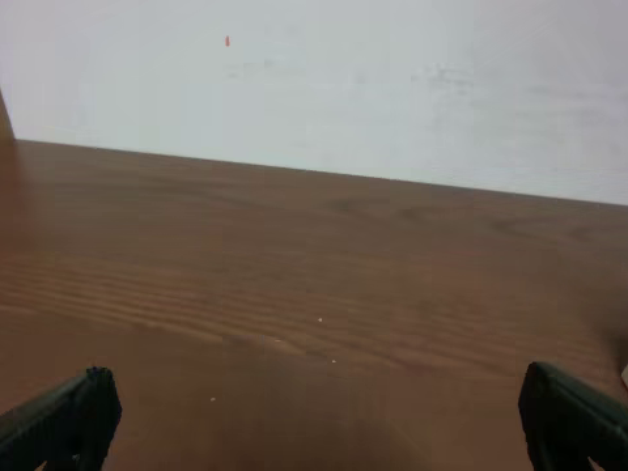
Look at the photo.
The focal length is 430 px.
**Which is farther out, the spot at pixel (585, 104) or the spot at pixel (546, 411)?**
spot at pixel (585, 104)

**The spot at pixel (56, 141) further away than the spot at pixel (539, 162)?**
yes

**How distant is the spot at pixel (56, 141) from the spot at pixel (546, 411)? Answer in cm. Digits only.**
76.8

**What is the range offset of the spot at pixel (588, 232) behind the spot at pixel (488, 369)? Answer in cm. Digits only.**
19.7

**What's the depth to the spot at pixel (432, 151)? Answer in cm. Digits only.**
59.3

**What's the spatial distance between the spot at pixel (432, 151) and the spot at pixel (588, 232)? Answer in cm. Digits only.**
21.8

